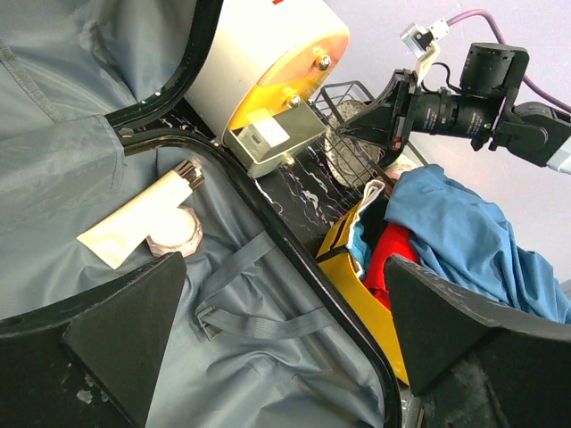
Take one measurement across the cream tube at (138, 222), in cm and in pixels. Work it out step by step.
Actual size ≈ 14.3 cm
Edges: (95, 253), (203, 177)
Apparent size = √((203 − 95)² + (253 − 177)²) = 132 px
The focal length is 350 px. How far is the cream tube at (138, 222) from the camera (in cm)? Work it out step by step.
Depth = focal length × actual size / apparent size = 350 × 14.3 / 132 = 37.9 cm
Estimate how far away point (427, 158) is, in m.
0.856
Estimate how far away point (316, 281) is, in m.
0.402
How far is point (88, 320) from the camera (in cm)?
7.9
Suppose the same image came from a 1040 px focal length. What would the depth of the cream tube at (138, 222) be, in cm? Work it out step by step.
Depth = focal length × actual size / apparent size = 1040 × 14.3 / 132 = 112.7 cm
